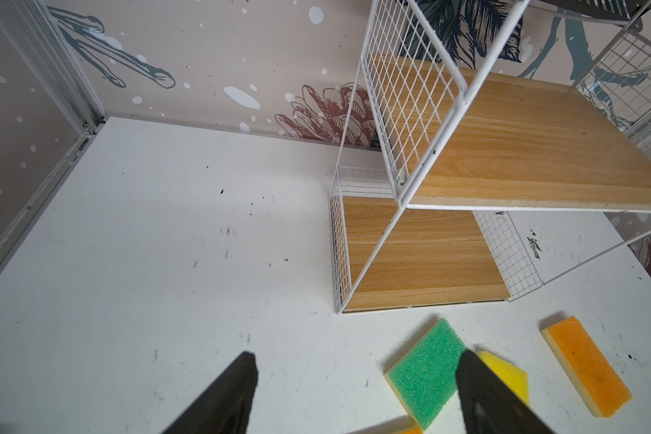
Which horizontal side of the light green foam sponge seen at column 421, row 377 does the robot's hand occupy in the photo?
Left
To put the bottom board seen at column 434, row 264 at the yellow foam sponge seen at column 509, row 373, which way in the frame must it move? Answer with up or down.
Down
The yellow foam sponge seen at column 509, row 373: move left or right to align with the gripper?
Left
